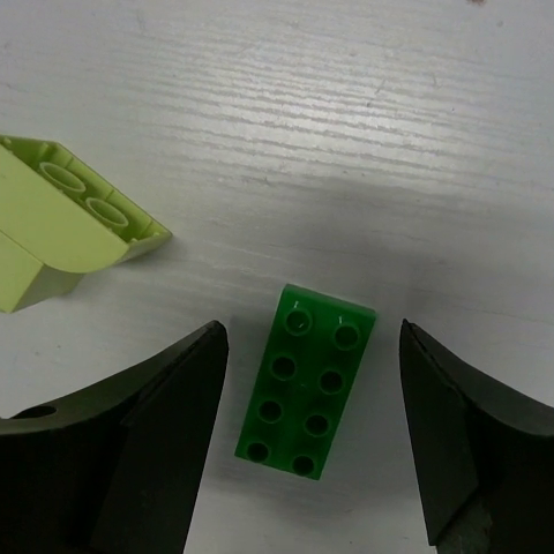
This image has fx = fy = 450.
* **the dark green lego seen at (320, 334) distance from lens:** 14.7 centimetres
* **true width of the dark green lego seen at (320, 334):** 3.1 centimetres
